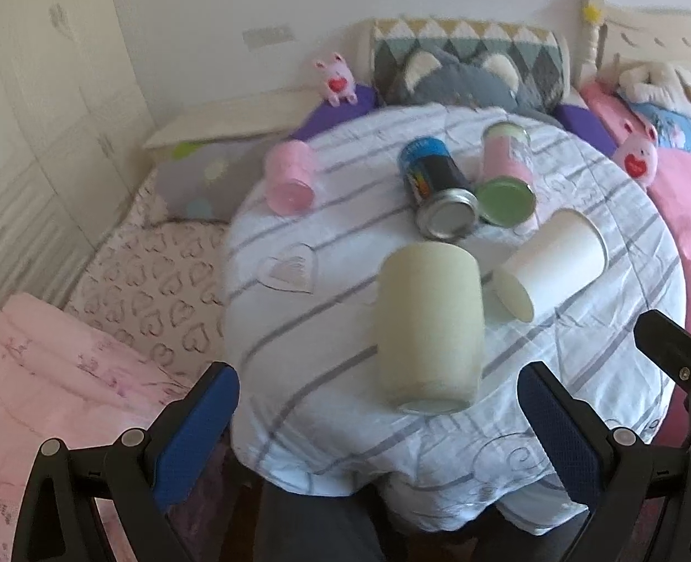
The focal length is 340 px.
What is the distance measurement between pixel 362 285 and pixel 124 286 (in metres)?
1.075

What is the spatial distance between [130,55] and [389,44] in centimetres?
159.4

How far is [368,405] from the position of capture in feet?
0.799

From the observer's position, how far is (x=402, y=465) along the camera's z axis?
0.743 feet

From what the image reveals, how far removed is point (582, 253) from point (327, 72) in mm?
958

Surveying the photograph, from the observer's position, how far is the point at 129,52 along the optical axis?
1371 millimetres

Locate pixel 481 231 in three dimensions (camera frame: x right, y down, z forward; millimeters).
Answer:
(144, -52, 340)

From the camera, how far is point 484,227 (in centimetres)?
34.4

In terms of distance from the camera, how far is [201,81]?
1.472 metres

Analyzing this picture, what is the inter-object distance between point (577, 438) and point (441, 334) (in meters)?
0.140

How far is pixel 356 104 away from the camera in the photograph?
3.145 ft

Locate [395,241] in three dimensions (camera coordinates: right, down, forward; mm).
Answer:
(51, -40, 344)

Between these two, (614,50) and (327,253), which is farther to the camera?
(614,50)

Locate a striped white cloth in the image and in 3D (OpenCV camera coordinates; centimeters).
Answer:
[328, 401], at (-1.4, 9.3, 25.2)

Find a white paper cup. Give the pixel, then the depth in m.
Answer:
(550, 263), 0.231 m

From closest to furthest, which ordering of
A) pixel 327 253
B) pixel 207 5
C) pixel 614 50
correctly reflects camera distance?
pixel 327 253 < pixel 614 50 < pixel 207 5

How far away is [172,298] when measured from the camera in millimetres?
954

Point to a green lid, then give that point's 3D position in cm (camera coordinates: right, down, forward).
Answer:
[506,204], at (16.5, -7.8, 31.7)

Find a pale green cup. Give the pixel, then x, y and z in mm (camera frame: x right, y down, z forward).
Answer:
(428, 329), at (51, 31, 207)

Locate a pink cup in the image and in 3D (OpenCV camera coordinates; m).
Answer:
(290, 177), at (-0.062, -0.113, 0.361)

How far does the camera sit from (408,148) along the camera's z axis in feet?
1.202

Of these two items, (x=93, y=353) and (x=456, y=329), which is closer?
(x=456, y=329)
